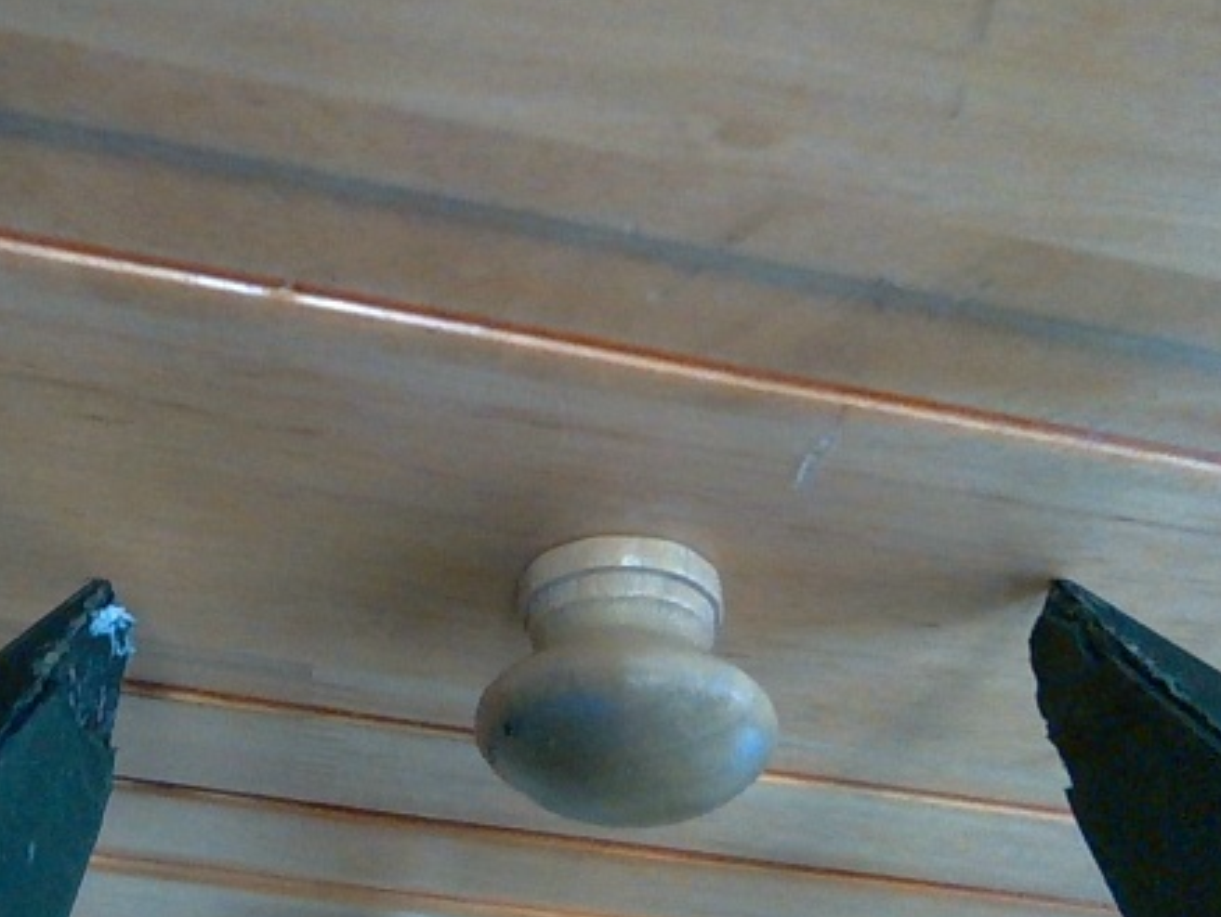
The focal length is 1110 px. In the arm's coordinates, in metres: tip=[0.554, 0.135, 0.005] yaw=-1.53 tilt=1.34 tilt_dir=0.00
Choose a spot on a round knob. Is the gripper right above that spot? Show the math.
Round knob: at (628, 689)
Going straight down, the gripper lands at: (557, 607)
Offset right in the image: about 0.003 m
Offset up in the image: about -0.012 m
Image right, in the arm's axes = (cos(yaw), sin(yaw)) = (cos(-1.53), sin(-1.53)) = (0.041, -0.999)
Image up, in the arm's axes = (-sin(yaw), cos(yaw)) = (0.999, 0.041)
Move = offset right * image right + offset up * image up = 0.003 * (0.041, -0.999) + (-0.012) * (0.999, 0.041) = (-0.012, -0.003) m
Target = tip + move = (0.554, 0.135) + (-0.012, -0.003) = (0.542, 0.132) m
Distance to move = sqrt((-0.012)^2 + (-0.003)^2) = 0.012 m
Lined up (within 0.02 m)? 0.012 < 0.02, so yes
